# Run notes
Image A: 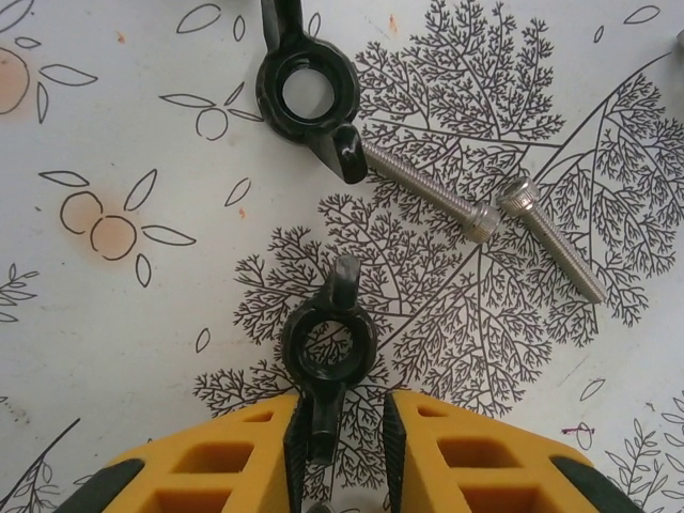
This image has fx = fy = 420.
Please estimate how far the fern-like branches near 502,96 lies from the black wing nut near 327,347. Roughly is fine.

7 centimeters

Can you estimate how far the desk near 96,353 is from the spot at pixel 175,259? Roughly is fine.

3 centimeters

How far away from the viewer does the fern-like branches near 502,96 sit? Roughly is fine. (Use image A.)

9 centimeters

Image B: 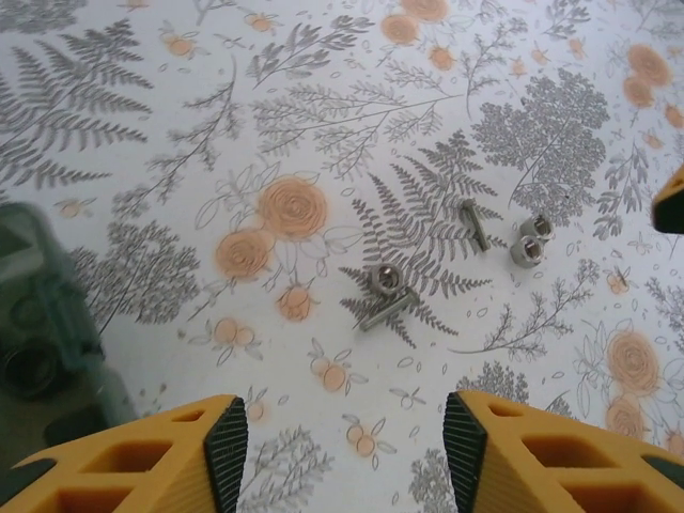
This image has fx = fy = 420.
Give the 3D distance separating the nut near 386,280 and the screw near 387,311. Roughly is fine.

2 centimeters

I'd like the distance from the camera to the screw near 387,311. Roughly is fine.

24 centimeters

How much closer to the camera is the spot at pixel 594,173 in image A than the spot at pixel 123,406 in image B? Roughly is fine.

9 centimeters

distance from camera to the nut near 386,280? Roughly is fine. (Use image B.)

24 centimeters

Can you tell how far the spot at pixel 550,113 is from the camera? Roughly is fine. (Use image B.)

33 centimeters

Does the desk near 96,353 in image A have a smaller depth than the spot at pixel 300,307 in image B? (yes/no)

yes

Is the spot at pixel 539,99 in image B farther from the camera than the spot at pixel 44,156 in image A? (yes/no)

yes

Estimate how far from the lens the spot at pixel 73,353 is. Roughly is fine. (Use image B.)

15 centimeters

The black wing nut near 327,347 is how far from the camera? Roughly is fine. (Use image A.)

9 centimeters

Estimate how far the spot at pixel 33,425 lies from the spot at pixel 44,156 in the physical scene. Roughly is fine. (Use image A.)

6 centimeters

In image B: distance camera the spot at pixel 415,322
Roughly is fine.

24 centimeters

